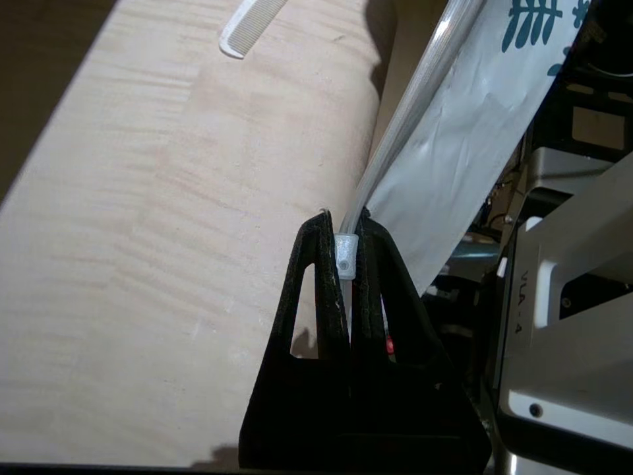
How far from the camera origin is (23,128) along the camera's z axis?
0.906 feet

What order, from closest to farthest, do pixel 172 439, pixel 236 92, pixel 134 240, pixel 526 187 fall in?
pixel 172 439
pixel 134 240
pixel 236 92
pixel 526 187

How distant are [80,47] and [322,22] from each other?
179 millimetres

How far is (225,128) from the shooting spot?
0.952ft

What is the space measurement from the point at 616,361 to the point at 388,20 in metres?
0.290

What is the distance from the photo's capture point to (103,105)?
0.946 feet

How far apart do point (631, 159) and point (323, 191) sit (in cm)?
21.0

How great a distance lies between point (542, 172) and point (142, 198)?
0.401 m

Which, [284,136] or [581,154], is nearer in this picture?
[284,136]

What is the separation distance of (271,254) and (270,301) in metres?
0.028

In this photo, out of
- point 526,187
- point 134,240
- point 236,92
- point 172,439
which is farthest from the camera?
point 526,187

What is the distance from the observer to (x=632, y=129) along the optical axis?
1.646ft

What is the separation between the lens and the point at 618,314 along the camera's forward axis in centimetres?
26.5

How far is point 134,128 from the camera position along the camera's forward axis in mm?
284

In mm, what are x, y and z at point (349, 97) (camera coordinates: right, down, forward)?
(24, -101, 311)

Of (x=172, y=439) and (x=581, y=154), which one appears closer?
(x=172, y=439)

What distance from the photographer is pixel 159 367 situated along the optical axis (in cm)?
23.0

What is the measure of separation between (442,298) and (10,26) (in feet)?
2.607

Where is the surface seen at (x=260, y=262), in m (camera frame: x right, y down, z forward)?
(-0.033, 0.015, 0.258)

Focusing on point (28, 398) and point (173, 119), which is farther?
point (173, 119)

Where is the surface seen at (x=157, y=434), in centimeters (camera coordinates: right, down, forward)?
(-8.2, 10.2, 21.8)

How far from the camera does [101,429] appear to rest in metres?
0.216

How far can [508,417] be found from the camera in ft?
1.257
